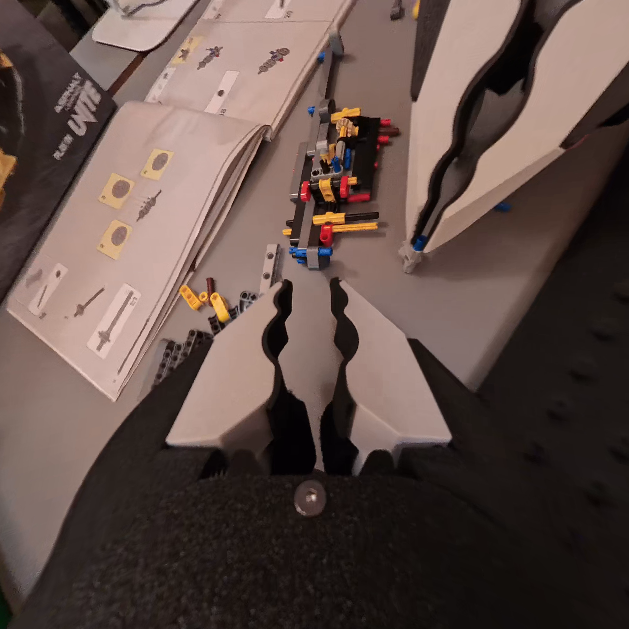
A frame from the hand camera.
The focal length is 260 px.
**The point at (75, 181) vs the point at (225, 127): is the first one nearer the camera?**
No.

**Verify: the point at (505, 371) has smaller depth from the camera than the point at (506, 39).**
No.

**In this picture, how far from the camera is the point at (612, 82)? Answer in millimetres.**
84

